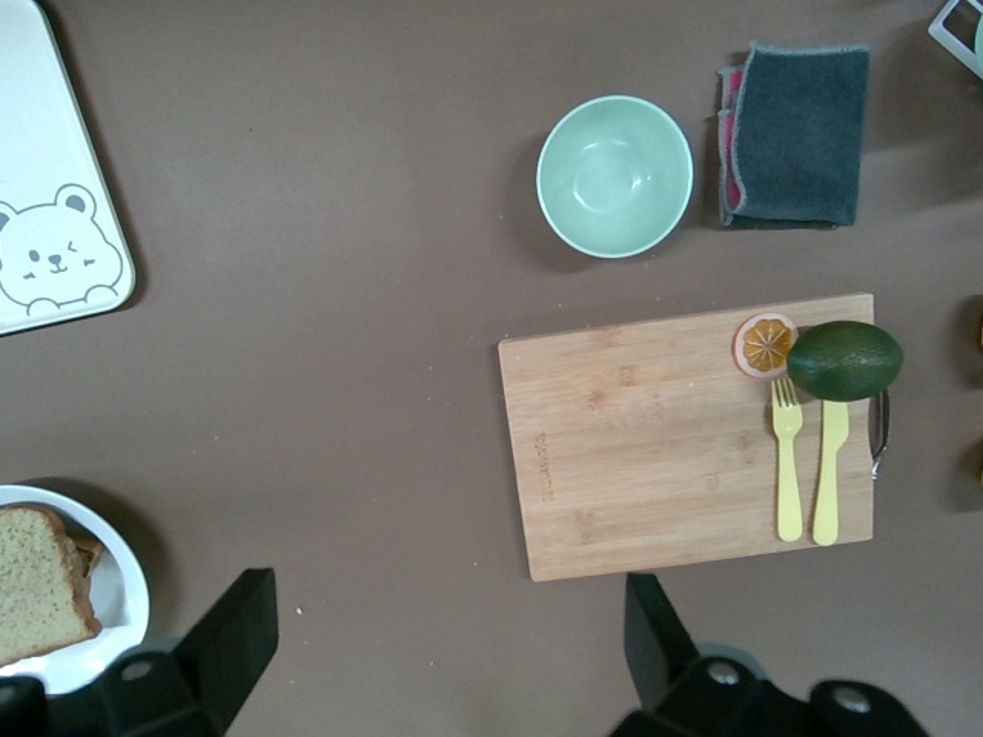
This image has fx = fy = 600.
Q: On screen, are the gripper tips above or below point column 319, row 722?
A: In the camera image, the gripper tips are above point column 319, row 722.
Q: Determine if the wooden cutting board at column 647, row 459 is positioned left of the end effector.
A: no
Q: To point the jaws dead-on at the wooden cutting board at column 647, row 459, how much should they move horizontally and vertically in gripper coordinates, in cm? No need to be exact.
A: Go 15 cm to the right and 7 cm down.
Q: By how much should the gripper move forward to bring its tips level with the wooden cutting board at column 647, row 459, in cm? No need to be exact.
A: 38 cm from the fingertips.
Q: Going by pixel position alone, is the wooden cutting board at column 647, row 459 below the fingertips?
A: No.
